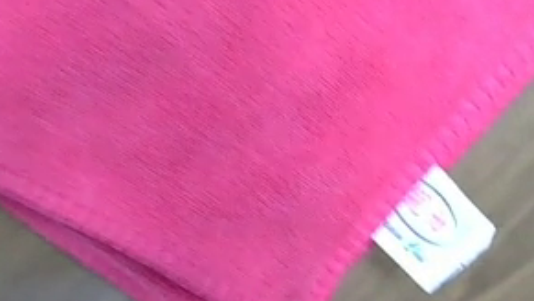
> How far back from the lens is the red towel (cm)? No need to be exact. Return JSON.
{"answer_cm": 15}
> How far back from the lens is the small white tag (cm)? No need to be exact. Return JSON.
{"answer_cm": 18}
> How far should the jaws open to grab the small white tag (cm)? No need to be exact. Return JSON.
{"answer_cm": 2}
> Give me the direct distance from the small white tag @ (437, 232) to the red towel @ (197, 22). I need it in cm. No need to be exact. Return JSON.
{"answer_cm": 8}
